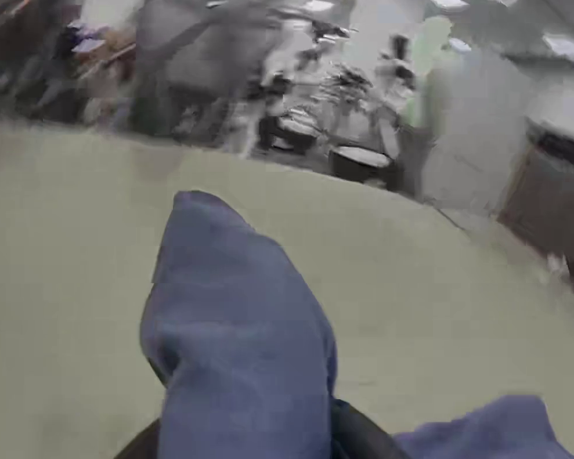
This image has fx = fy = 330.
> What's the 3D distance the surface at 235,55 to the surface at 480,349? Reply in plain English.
Best guess: 1.035 metres.
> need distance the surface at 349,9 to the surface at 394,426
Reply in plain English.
About 7.877 metres, straight-line.
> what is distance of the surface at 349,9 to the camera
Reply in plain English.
Around 6.191 metres.
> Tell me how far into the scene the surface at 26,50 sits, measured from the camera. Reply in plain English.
The depth is 0.969 metres.
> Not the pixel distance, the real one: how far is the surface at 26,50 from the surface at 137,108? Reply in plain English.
They're about 0.664 metres apart.
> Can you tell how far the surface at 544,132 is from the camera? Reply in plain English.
3.509 metres or so.
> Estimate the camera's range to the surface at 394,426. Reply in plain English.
About 0.259 metres from the camera.
